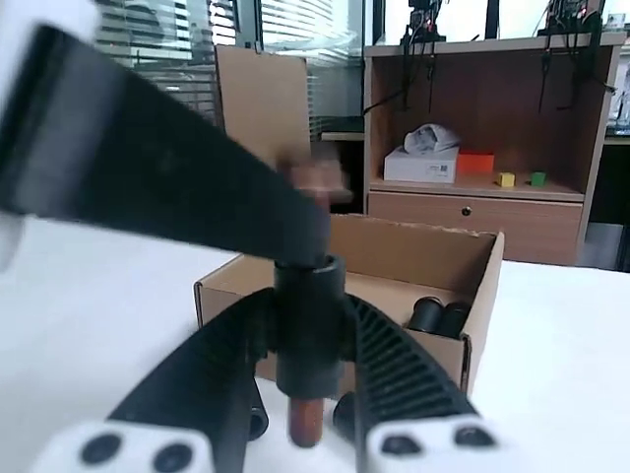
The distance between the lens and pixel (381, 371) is 9.6 centimetres.
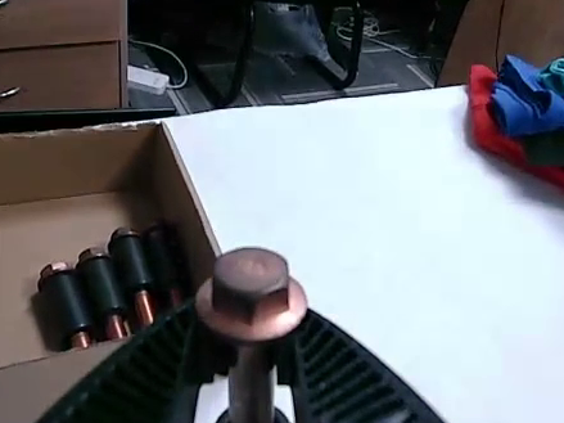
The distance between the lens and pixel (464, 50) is 206.8 centimetres.
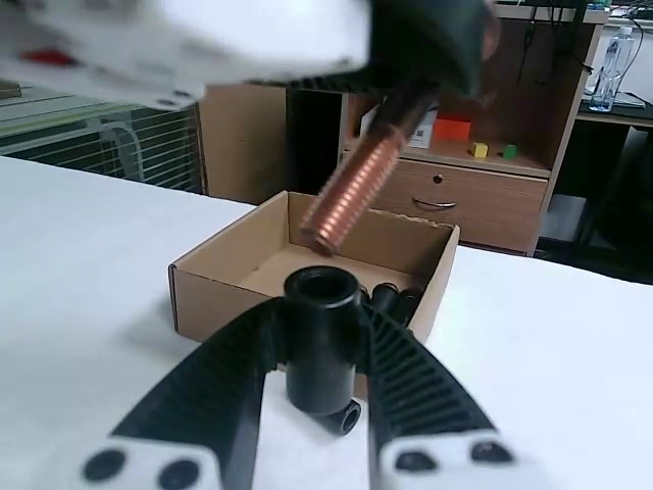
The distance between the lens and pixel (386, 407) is 9.1 centimetres.
